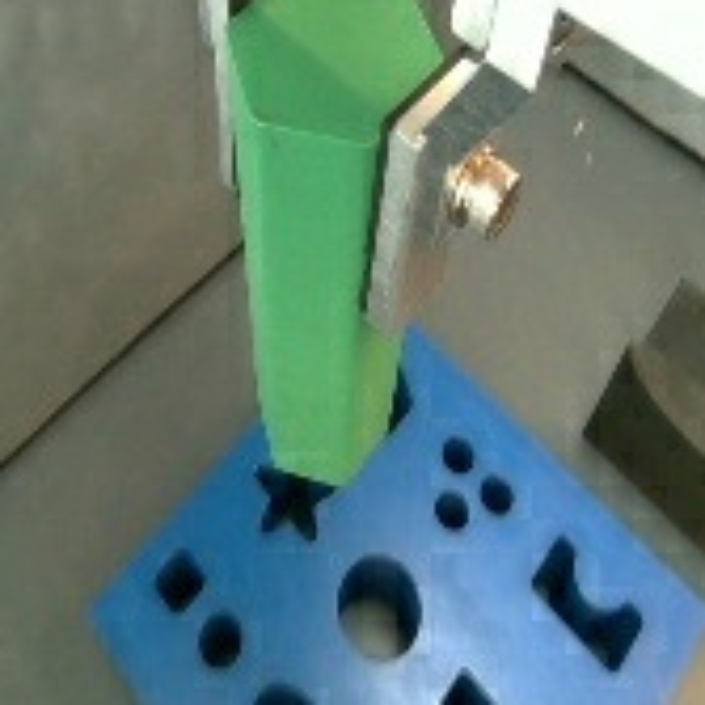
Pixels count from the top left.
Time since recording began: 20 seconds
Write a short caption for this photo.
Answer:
Gripper holding a piece above a board
Camera distance of the tall bright green peg at 318,234 in centimetres?
Answer:
12.6
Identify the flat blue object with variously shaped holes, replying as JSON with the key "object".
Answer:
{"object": "shape-insertion board"}
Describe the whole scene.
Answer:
A metal gripper holds a tall green prism over a blue board with holes of different shapes, including a star, circles and a square. The board rests on a grey surface, and a dark block with a curved cutout sits off to the right.
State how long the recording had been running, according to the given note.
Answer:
20 seconds
